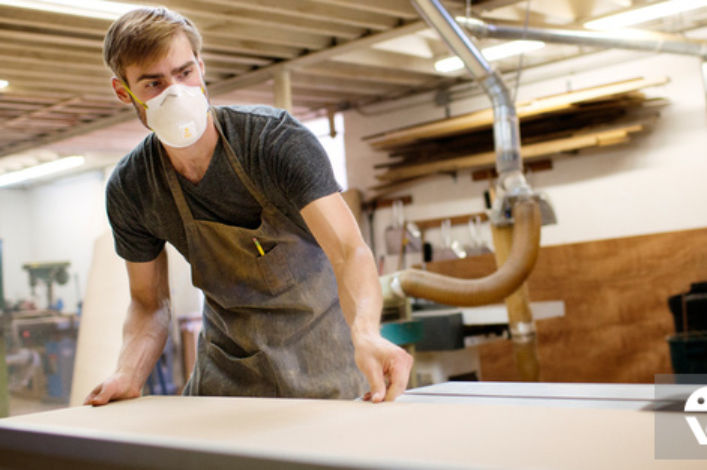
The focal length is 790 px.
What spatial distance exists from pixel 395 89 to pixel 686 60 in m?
2.69

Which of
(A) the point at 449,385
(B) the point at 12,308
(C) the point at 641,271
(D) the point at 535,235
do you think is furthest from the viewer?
(B) the point at 12,308

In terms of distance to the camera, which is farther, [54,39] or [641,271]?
[641,271]

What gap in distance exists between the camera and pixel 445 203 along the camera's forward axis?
7150mm

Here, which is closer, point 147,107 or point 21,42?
point 147,107

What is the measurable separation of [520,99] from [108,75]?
3.36 m

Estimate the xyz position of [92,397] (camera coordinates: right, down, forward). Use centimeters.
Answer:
(-53, 33, 169)

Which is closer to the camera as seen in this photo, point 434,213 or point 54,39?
point 54,39

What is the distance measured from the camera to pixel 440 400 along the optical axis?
136 cm

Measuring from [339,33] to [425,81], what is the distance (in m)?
1.92

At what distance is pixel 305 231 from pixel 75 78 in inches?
188

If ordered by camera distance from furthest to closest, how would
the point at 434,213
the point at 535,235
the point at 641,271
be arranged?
1. the point at 434,213
2. the point at 641,271
3. the point at 535,235

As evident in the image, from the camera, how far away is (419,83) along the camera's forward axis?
281 inches

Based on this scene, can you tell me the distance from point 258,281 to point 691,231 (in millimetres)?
4775

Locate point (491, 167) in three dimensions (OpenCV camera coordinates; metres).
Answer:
(1.18, -0.58, 6.73)

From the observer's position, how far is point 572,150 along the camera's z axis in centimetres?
629

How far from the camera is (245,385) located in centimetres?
180

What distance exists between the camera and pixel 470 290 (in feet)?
15.2

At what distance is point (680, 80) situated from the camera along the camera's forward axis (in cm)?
573

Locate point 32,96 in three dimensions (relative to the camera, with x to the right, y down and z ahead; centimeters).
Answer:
(-258, -112, 659)

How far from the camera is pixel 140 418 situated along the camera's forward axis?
50.7 inches

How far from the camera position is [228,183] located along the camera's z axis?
1.76m

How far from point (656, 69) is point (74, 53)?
164 inches
